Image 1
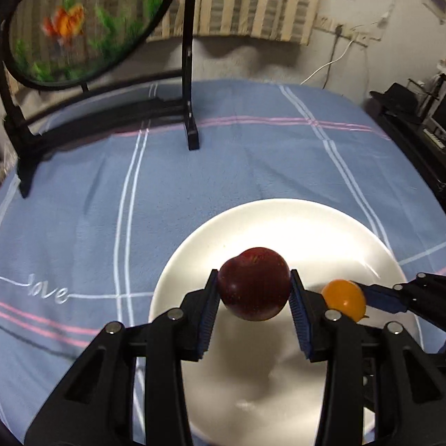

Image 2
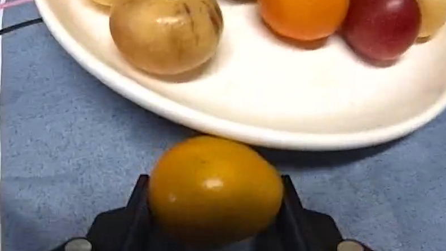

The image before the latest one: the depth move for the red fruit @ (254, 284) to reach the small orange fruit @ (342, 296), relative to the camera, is farther
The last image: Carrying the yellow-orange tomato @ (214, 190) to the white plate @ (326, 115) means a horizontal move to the right in the frame.
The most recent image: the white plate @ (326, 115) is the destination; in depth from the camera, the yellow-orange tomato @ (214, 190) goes farther
